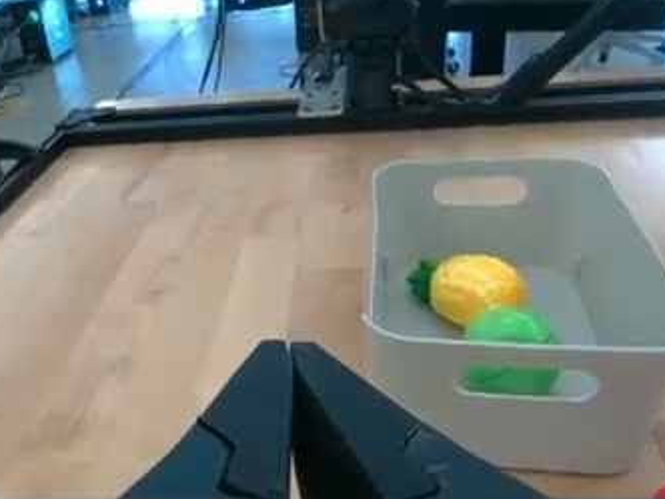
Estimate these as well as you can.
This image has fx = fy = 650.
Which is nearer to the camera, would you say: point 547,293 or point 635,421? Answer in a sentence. Point 635,421 is nearer.
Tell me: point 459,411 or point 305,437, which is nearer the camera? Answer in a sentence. That's point 305,437.
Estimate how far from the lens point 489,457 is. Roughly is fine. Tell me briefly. Roughly 32 cm from the viewpoint.
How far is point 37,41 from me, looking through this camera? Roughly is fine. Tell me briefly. 437 cm, roughly.
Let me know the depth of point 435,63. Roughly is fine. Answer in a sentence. It's about 110 cm away.
